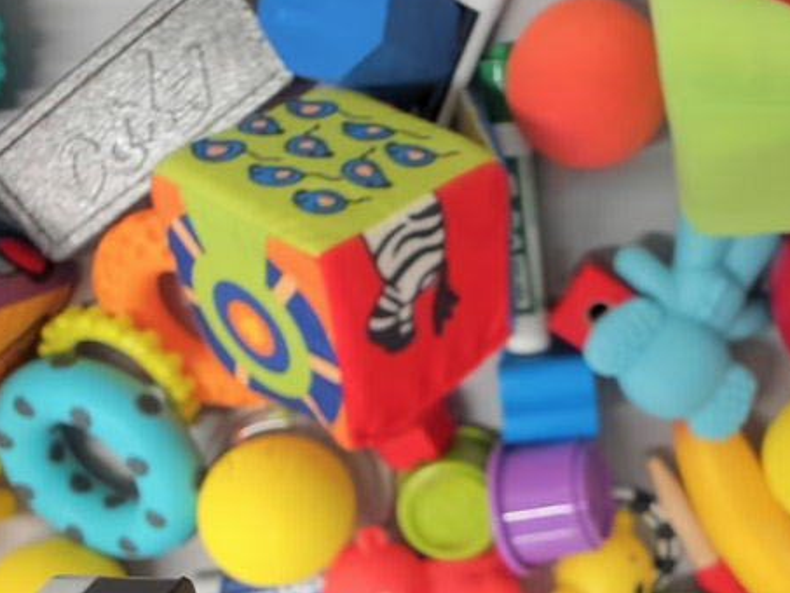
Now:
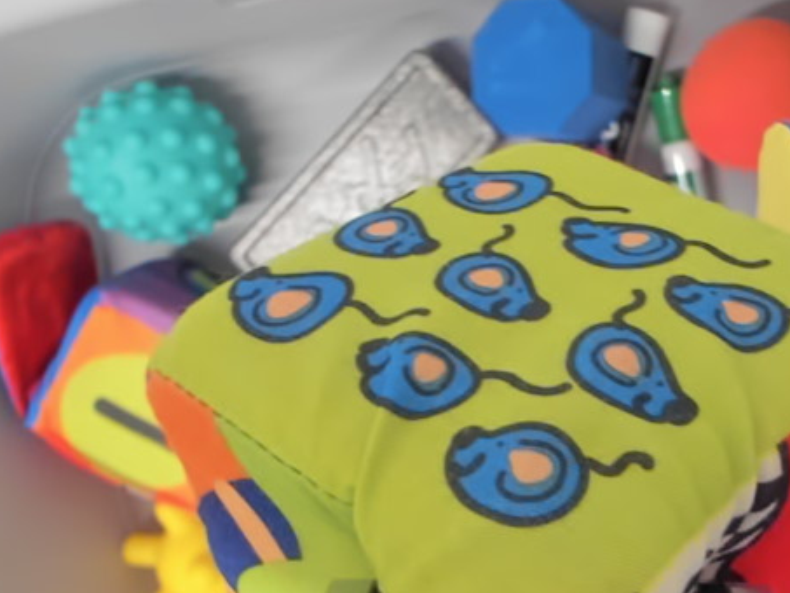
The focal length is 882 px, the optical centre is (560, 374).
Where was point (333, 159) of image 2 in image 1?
[101, 70]
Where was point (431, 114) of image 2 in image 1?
[220, 36]
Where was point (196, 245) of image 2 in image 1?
out of view
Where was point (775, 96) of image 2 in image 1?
[602, 85]
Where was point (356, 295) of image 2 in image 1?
out of view
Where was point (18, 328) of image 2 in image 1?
out of view
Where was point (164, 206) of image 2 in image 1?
out of view
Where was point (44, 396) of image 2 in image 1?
out of view
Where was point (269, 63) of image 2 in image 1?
out of view
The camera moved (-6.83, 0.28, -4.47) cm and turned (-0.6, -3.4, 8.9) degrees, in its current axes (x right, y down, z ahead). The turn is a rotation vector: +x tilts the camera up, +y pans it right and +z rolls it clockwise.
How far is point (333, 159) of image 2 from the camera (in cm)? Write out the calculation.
In image 1: (101, 70)
Lens distortion: small
Without the rotation = (101, 70) rotated by (0.6, 3.4, -8.9) degrees = (124, 138)
Parallax in x = 124 − 333 = -209 px
Pixels from centre = 124 − 560 = -436 px
Depth = (focal length × move right − pixels from centre × move ahead) ÷ parallax = (882 × (-6.83) − (-436) × (-4.47)) ÷ (-209) = (-6024.06 − 1948.92) ÷ (-209) = -7972.98 ÷ (-209) = 38.1 cm
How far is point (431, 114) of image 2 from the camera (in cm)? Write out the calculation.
In image 1: (220, 36)
Lens distortion: small
Without the rotation = (220, 36) rotated by (0.6, 3.4, -8.9) degrees = (230, 85)
Parallax in x = 230 − 431 = -201 px
Pixels from centre = 230 − 560 = -330 px
Depth = (focal length × move right − pixels from centre × move ahead) ÷ parallax = (882 × (-6.83) − (-330) × (-4.47)) ÷ (-201) = (-6024.06 − 1475.1) ÷ (-201) = -7499.16 ÷ (-201) = 37.3 cm
